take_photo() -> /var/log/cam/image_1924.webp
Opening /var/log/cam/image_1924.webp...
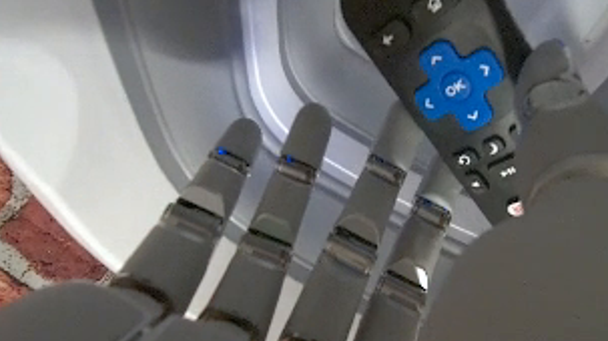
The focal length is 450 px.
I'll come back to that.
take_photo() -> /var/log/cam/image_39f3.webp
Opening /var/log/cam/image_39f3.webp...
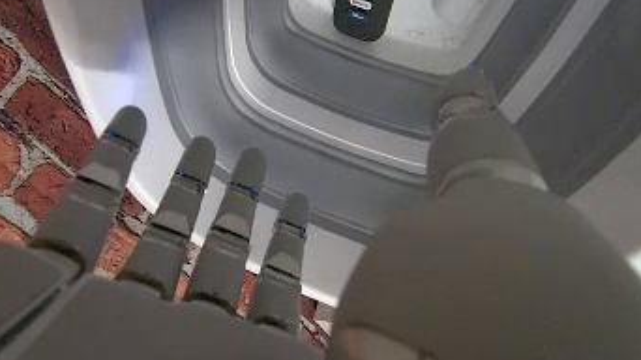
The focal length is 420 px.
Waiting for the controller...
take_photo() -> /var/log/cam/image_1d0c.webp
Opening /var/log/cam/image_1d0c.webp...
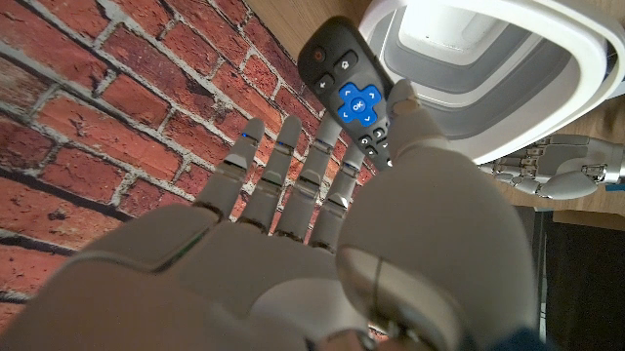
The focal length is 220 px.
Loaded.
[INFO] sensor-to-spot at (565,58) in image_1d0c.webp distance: 220mm
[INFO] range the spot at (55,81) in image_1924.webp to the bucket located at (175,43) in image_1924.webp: 45mm
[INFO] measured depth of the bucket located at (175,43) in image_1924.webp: 178mm
